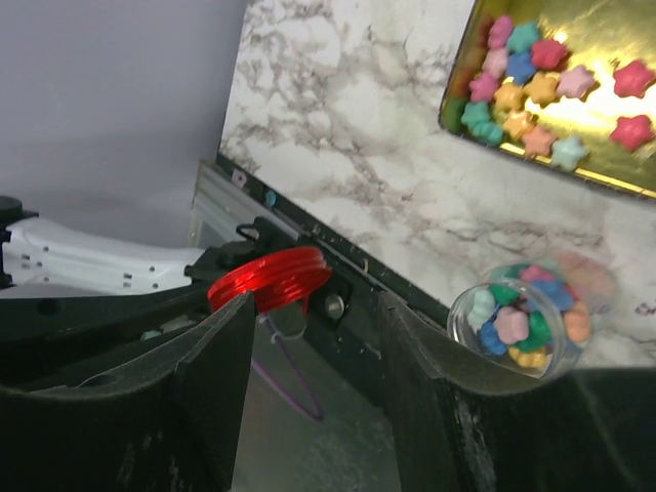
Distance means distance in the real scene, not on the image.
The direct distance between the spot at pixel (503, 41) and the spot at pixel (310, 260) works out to 24.5 cm.
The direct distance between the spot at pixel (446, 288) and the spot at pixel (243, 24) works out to 47.5 cm.
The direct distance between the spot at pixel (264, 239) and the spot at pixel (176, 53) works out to 30.1 cm.
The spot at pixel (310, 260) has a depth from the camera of 20.0 cm.
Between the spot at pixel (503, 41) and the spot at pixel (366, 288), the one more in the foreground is the spot at pixel (503, 41).
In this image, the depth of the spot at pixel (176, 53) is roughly 57.7 cm.
